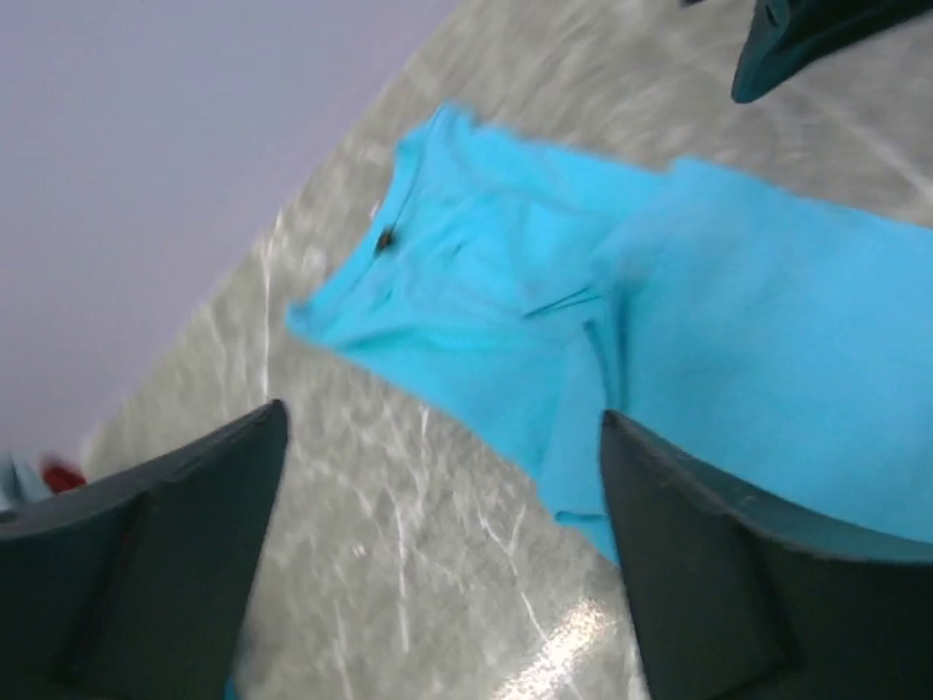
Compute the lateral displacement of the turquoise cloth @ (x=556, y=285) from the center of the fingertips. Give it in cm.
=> 6.0 centimeters right
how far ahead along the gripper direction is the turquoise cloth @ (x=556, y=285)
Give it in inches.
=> 6.9 inches
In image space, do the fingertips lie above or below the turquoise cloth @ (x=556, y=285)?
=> below
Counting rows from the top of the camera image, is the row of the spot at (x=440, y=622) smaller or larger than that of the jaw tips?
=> larger
